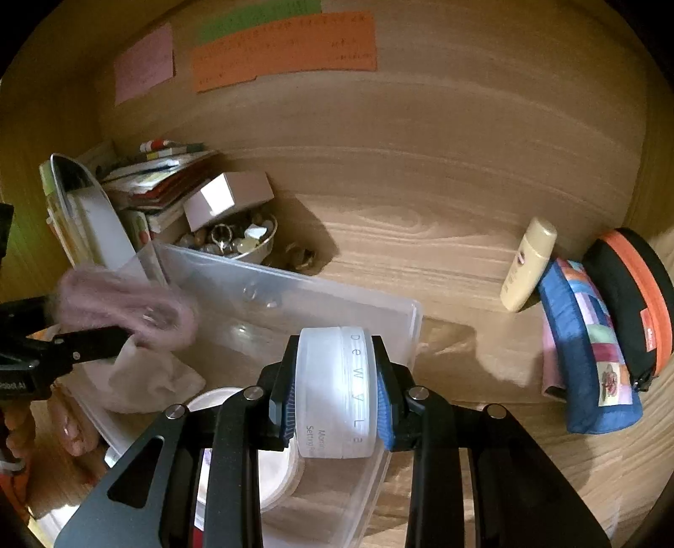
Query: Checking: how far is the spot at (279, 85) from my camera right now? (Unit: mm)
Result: 201mm.
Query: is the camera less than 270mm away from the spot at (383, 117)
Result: Yes.
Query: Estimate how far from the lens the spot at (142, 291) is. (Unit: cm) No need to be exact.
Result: 14cm.
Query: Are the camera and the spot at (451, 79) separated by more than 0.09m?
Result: Yes.
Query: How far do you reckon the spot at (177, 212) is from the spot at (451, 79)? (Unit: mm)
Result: 296mm.
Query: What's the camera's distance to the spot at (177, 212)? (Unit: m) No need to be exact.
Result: 0.24m.
